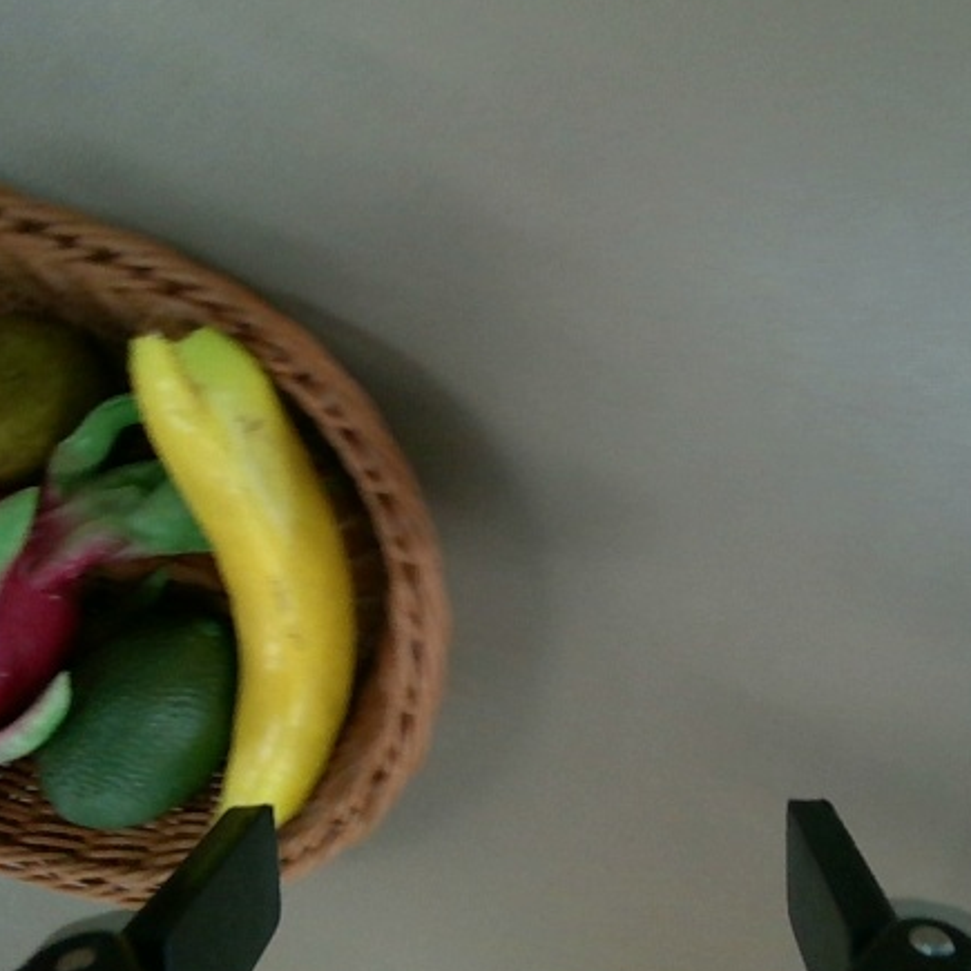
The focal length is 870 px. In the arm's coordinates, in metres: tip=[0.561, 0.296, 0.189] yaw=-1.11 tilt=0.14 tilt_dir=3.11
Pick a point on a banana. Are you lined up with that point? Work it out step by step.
Banana: pixel (224, 438)
Where the gripper would land: (589, 541)
Offset right in the image ≈ -0.104 m
Offset up in the image ≈ 0.056 m
Image right, in the arm's axes = (cos(yaw), sin(yaw)) = (cos(-1.11), sin(-1.11)) = (0.445, -0.896)
Image up, in the arm's axes = (-sin(yaw), cos(yaw)) = (0.896, 0.445)
Move = offset right * image right + offset up * image up = -0.104 * (0.445, -0.896) + 0.056 * (0.896, 0.445) = (0.004, 0.118) m
Target = tip + move = (0.561, 0.296) + (0.004, 0.118) = (0.565, 0.414) m
Distance to move = sqrt(0.004^2 + 0.118^2) = 0.118 m
Lined up (within 0.02 m)? 0.118 >= 0.02, so no
